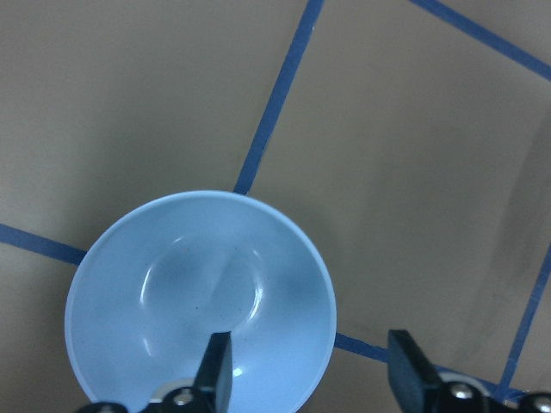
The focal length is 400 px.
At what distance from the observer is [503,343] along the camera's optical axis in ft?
1.093

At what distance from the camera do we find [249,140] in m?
0.287

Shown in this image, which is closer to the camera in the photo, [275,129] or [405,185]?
[275,129]

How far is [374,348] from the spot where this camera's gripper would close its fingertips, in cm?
17.1

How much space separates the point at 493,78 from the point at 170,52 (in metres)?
0.250

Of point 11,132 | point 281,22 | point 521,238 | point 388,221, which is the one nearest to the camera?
point 11,132

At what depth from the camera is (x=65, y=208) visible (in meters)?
0.266

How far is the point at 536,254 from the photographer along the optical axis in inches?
13.23

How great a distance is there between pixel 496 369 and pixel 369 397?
113 mm

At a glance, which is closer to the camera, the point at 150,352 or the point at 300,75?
the point at 150,352

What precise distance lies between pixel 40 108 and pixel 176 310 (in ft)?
0.526

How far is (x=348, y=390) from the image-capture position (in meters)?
0.310

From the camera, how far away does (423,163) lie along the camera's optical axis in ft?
1.022

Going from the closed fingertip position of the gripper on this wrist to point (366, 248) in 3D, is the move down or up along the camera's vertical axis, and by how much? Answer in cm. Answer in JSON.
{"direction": "up", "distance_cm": 2.7}

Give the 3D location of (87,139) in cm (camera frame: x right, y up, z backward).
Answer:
(-12.7, 4.6, -26.7)

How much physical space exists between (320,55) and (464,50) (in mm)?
117

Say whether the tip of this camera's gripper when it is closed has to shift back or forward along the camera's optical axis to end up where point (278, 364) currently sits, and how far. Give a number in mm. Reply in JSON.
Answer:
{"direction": "forward", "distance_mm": 110}

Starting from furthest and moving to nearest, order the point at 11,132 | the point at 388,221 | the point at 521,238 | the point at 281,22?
the point at 521,238, the point at 388,221, the point at 281,22, the point at 11,132

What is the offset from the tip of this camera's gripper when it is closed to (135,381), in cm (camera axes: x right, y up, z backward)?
(-10.0, -4.9, -8.5)

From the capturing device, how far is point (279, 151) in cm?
29.1

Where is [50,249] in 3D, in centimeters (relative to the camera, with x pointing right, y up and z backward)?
(-15.1, -2.8, -26.4)

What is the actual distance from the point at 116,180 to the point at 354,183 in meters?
0.170

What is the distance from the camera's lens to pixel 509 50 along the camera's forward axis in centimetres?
31.9

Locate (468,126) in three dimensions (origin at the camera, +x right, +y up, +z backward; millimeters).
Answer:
(152, 65, -317)

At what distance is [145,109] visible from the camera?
27.3 cm

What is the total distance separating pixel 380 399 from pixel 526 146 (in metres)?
0.237

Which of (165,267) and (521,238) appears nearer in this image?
(165,267)
